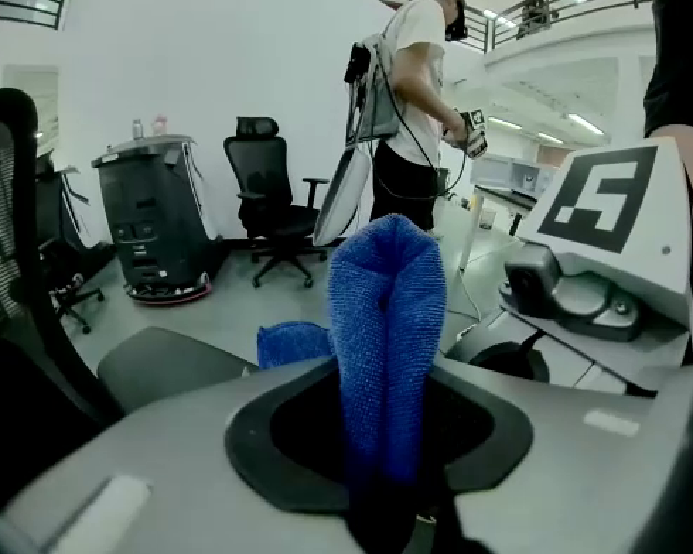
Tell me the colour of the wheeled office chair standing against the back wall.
The office chair against the back wall is black.

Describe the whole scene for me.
This is a bright indoor workspace with white walls and a grey floor, seen from a gripper holding a folded fabric item. A person wearing a backpack with cables stands in the middle, with office chairs and a large dark machine to the left. On the right is a white device with a black and white square marker, and part of another person is visible at the edge.

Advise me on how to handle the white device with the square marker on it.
Hold it by its body and keep your fingers off the printed marker so that it stays clean and visible.

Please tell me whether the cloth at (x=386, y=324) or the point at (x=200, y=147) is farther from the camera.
the point at (x=200, y=147)

